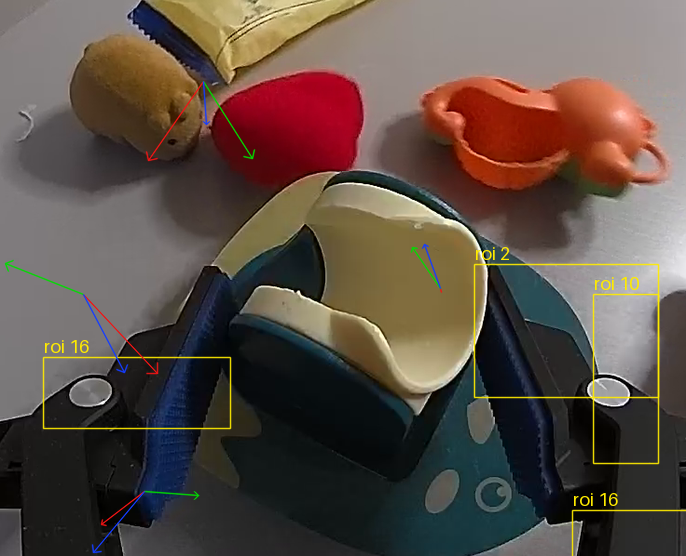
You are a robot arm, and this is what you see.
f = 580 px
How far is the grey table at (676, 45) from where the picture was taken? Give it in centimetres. 23.5 cm.
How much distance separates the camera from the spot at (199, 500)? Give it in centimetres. 13.2 cm.
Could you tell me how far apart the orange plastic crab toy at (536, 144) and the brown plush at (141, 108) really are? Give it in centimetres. 12.2 cm.
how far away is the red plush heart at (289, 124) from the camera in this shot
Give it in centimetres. 15.7 cm.
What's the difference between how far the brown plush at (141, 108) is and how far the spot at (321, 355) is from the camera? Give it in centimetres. 6.8 cm.
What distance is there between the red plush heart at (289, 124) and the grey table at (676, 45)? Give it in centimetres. 20.9 cm.
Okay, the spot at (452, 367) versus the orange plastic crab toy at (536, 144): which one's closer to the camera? The spot at (452, 367).
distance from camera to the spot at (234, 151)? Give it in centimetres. 16.4 cm.
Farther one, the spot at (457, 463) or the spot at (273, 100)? The spot at (273, 100).
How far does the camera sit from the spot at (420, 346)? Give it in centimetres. 9.1 cm.
